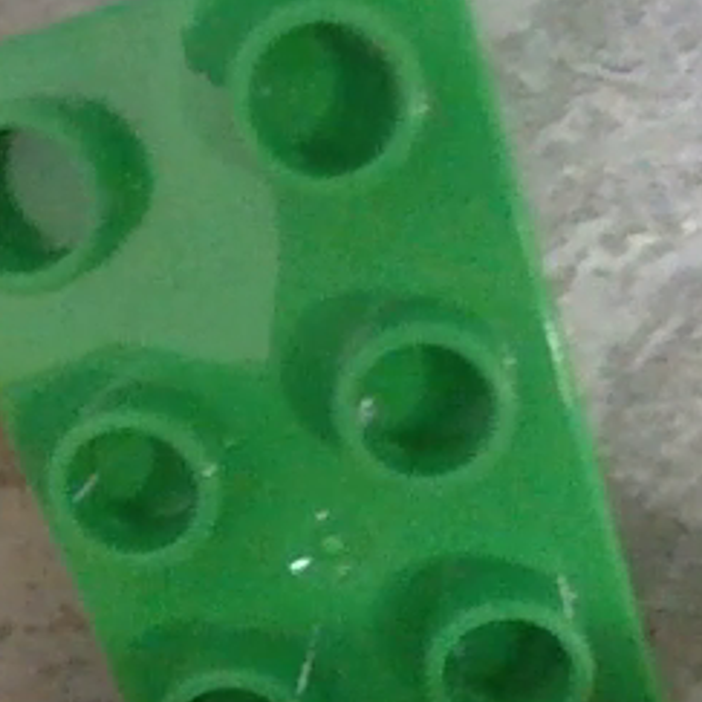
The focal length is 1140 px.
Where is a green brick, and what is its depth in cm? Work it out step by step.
Pixel: (221, 221)
Opposite edges: (75, 578), (575, 405)
Apparent size = √((575 − 75)² + (578 − 405)²) = 529 px
Physical size ≈ 3.0 cm
Distance from the camera = focal length × physical size ÷ apparent size = 1140 × 3.0 ÷ 529 = 6.5 cm
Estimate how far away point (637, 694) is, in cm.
6.7
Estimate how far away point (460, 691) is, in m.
0.06
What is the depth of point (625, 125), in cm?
7.5
